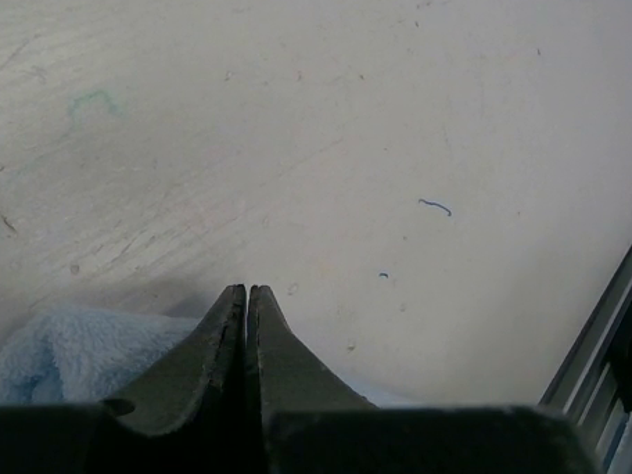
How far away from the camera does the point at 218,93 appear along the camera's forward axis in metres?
0.161

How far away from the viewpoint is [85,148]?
0.133 meters

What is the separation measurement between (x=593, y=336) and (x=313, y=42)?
26.8 cm

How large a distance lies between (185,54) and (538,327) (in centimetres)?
23.9

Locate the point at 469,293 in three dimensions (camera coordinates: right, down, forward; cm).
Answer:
(7.0, 2.5, 25.5)

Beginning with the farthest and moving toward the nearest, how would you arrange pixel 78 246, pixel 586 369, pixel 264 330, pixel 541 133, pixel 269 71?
pixel 586 369 → pixel 541 133 → pixel 269 71 → pixel 78 246 → pixel 264 330

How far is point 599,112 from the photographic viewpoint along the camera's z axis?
1.189ft

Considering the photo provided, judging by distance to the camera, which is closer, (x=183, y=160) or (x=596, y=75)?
(x=183, y=160)

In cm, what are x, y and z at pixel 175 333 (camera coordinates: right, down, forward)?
(-3.6, 2.5, 13.8)

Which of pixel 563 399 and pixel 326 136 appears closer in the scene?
pixel 326 136

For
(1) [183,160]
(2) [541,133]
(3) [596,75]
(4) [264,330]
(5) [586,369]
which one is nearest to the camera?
(4) [264,330]

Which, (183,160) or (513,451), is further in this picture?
(183,160)

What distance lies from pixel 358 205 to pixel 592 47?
0.251 meters

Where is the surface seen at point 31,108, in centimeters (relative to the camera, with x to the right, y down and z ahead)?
(-6.9, -3.1, 12.4)

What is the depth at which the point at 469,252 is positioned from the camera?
0.836 ft

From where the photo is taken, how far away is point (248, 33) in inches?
6.64

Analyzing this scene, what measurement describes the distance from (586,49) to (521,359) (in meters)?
0.206

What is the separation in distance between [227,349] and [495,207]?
0.671 feet

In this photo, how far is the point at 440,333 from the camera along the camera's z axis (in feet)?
0.784

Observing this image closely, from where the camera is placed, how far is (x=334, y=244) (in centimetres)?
19.5

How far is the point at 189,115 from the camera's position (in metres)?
0.154

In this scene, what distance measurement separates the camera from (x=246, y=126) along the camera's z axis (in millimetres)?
168

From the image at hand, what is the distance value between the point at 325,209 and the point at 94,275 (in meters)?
0.084
